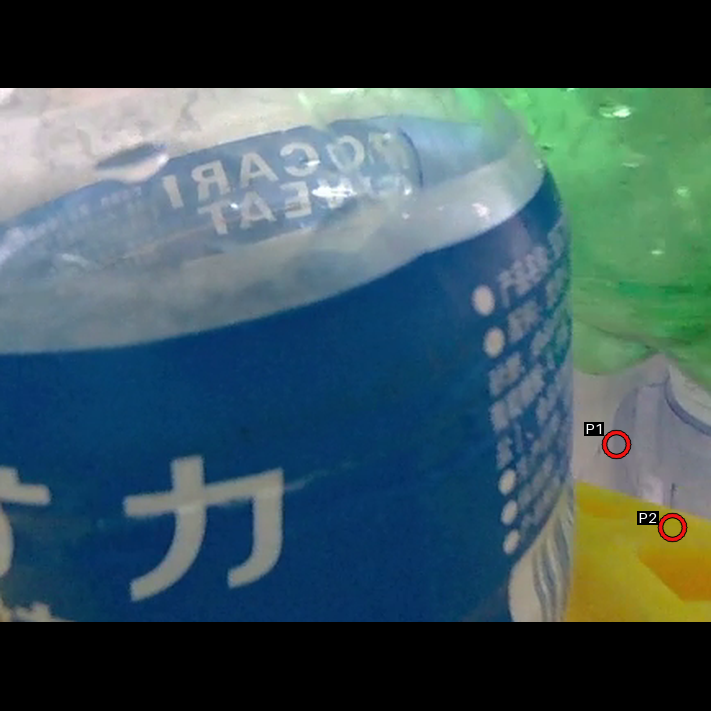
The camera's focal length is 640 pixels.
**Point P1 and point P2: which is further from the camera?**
Point P1 is the more distant one.

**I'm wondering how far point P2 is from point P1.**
That's roughly 0.08 m.

